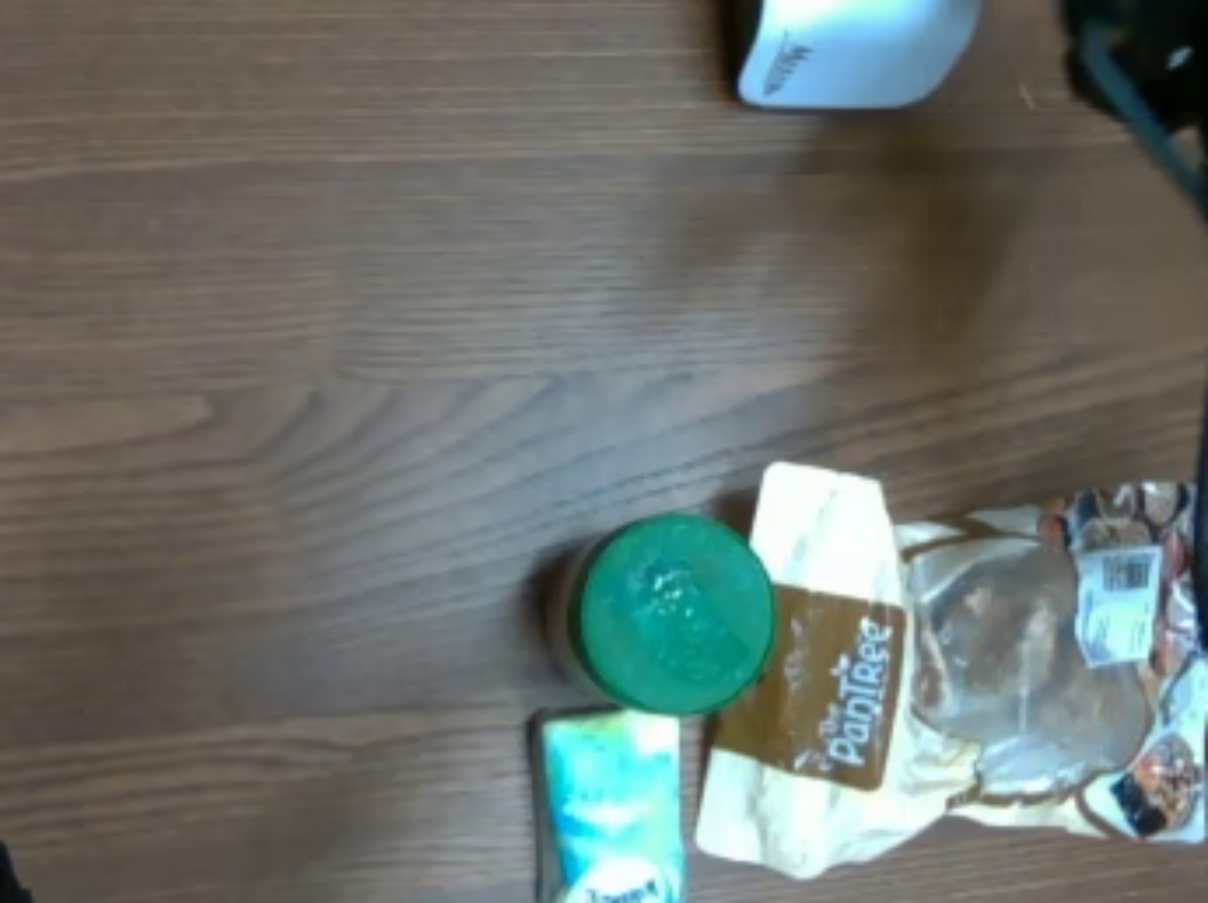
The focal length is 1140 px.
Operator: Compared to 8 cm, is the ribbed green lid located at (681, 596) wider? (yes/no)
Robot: no
